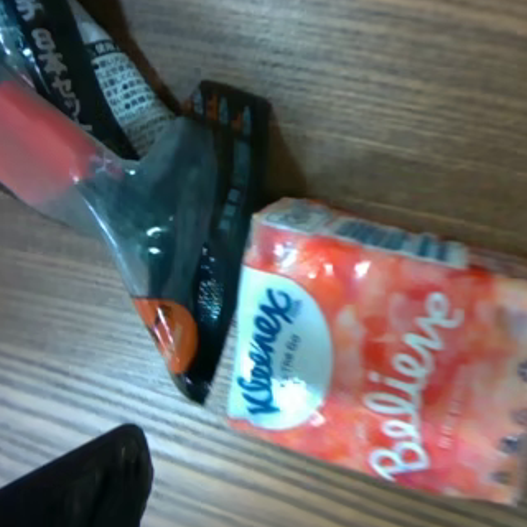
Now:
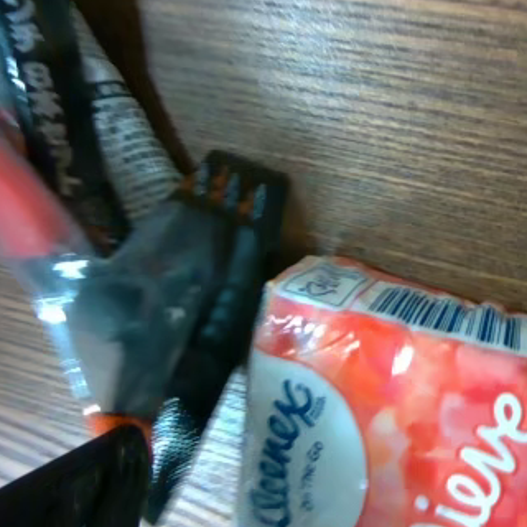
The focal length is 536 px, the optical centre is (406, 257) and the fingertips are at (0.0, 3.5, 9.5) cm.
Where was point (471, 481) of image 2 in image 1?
[411, 358]
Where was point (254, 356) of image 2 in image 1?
[243, 271]
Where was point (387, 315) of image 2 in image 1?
[348, 238]
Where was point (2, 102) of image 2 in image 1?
[17, 66]
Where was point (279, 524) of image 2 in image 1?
[263, 403]
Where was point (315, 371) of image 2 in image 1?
[292, 280]
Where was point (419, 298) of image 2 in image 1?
[373, 228]
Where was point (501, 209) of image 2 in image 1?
[438, 163]
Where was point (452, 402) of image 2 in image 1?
[397, 300]
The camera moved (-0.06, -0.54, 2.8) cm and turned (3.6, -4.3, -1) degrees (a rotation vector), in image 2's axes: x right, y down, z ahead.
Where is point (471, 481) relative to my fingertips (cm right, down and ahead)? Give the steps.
In image 1: (411, 358)
Lens distortion: small
With the camera's turn undone = (411, 358) rotated by (-3.6, 4.3, 1) degrees = (450, 394)
Parallax in y = 394 - 481 = -87 px
Pixels from centre = 394 - 257 = 137 px
Depth = (focal length * move down - pixels from centre * move ahead) / parallax = (536 * (-0.54) - 137 * 2.8) / (-87) = (-289.44 - 383.6) / (-87) = -673.04 / (-87) = 7.7 cm
Right of the camera = (x - centre x) * depth / focal length = (471 - 406) * 7.7 / 536 = 0.9 cm
Down from the camera = (y - centre y) * depth / focal length = (481 - 257) * 7.7 / 536 = 3.2 cm
From the fingertips = (right, down, depth) - fingertips = (0.9, 3.2, 7.7) - (0.0, 3.5, 9.5) = (0.9, -0.3, -1.8) cm
Would closing now pinch that exact spot? yes
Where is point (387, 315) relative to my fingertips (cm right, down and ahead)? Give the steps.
In image 1: (348, 238)
Lens distortion: small
With the camera's turn undone = (348, 238) rotated by (-3.6, 4.3, 1) degrees = (389, 271)
Parallax in y = 271 - 315 = -44 px
Pixels from centre = 271 - 257 = 14 px
Depth = (focal length * move down - pixels from centre * move ahead) / parallax = (536 * (-0.54) - 14 * 2.8) / (-44) = (-289.44 - 39.2) / (-44) = -328.64 / (-44) = 7.5 cm
Right of the camera = (x - centre x) * depth / focal length = (387 - 406) * 7.5 / 536 = -0.3 cm
Down from the camera = (y - centre y) * depth / focal length = (315 - 257) * 7.5 / 536 = 0.8 cm
From the fingertips = (right, down, depth) - fingertips = (-0.3, 0.8, 7.5) - (0.0, 3.5, 9.5) = (-0.3, -2.7, -2.0) cm
Would closing now pinch that exact spot? no
